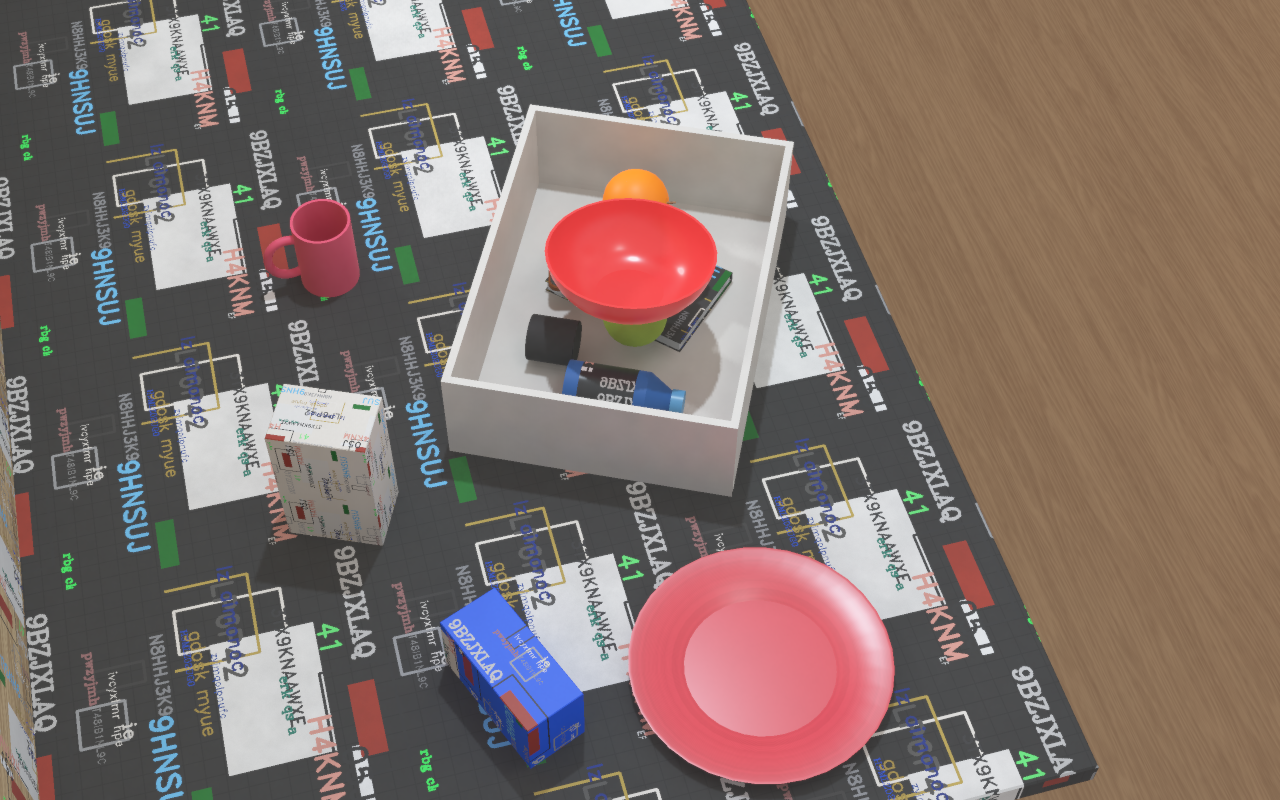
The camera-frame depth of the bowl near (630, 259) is 1.94 metres.
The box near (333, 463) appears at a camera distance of 1.72 metres.
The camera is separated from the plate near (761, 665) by 1.74 metres.
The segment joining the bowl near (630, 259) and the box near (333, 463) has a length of 0.42 metres.
